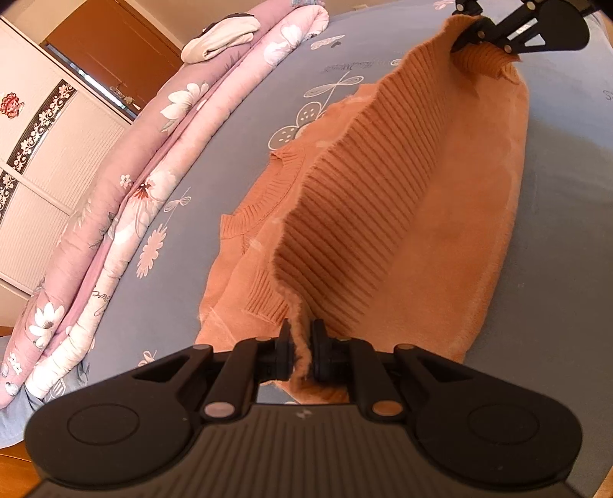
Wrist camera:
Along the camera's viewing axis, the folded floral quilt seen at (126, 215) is 25.9 in out.
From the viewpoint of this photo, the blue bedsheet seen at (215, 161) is 25.6 in away.
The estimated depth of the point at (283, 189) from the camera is 16.2 in.
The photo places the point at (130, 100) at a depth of 77.0 in.
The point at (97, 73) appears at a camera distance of 63.8 in.
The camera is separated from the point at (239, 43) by 26.7 in.
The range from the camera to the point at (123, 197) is 25.3 in.
